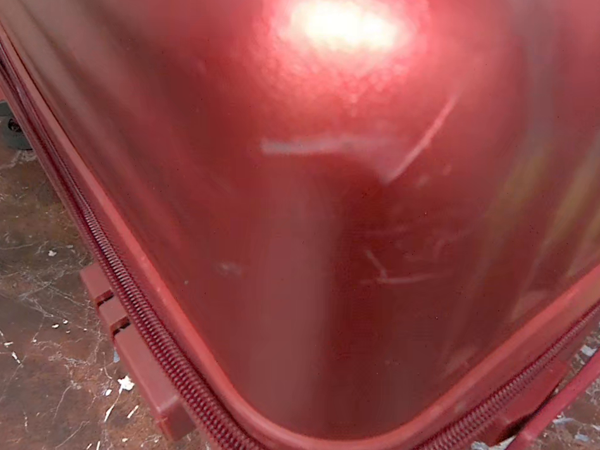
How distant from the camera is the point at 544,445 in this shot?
0.803 ft

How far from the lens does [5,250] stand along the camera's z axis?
1.097 feet

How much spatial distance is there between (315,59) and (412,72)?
0.01 metres

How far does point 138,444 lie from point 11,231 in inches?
8.07

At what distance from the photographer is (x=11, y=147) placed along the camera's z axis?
422mm

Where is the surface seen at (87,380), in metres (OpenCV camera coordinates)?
(-0.131, 0.090, 0.264)

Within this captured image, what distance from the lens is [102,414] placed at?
0.820ft

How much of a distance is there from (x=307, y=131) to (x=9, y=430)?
0.914 feet

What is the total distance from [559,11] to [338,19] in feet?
0.10

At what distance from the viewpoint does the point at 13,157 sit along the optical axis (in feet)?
1.34

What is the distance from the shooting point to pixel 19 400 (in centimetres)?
25.5

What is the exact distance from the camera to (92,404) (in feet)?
0.83

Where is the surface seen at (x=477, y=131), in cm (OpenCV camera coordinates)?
(2.3, -1.1, 5.5)

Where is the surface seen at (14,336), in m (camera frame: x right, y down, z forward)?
(-0.186, 0.069, 0.284)

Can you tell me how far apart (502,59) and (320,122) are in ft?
0.08

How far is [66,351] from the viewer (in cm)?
27.8

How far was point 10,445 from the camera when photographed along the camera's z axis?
0.776 feet

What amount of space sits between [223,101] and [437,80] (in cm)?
2.7
